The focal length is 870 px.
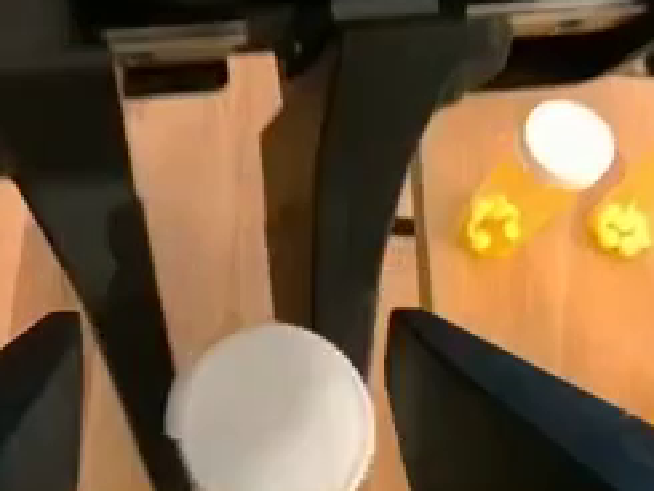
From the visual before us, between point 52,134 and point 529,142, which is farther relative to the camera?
point 529,142

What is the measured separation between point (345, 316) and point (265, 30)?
52mm

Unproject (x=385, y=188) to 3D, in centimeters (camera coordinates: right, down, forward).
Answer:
(0.9, -1.0, 15.4)

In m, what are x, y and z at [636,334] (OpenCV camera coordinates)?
(0.102, 0.030, 0.317)

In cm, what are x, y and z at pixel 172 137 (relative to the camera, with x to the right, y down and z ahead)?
(-8.7, -6.1, 47.6)

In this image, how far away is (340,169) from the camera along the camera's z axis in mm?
150

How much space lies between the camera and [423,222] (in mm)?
316

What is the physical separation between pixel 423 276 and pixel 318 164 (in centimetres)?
16.6

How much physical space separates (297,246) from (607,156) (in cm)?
14.0

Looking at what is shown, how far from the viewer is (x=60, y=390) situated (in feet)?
0.282

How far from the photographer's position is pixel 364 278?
0.514 feet

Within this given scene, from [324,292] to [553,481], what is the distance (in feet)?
0.276

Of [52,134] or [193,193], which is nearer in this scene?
[52,134]

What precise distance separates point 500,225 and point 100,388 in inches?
8.33

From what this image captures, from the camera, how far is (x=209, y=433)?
118mm

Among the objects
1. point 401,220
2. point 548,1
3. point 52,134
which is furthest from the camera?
point 401,220

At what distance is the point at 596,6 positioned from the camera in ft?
0.532

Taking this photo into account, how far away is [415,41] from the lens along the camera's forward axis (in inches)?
5.72

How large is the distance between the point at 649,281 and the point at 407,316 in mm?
245

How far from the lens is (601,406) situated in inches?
3.28

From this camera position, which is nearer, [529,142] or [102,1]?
[102,1]

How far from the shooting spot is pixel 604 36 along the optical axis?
0.179m

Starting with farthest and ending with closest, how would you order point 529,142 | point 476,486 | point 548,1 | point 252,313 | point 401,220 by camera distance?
point 252,313 > point 401,220 > point 529,142 > point 548,1 > point 476,486
